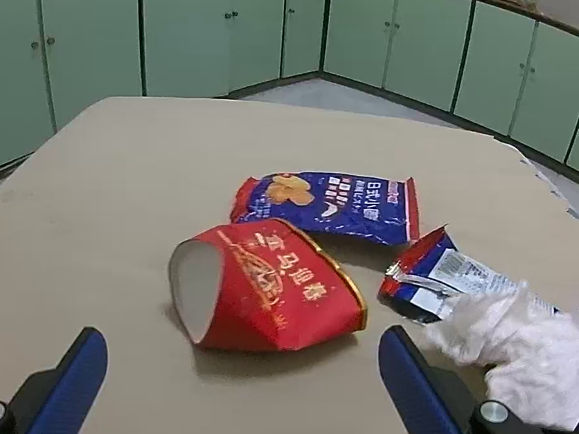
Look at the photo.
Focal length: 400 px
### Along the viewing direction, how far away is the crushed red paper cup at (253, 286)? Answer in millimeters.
177mm

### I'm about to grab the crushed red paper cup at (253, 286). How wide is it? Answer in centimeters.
9cm

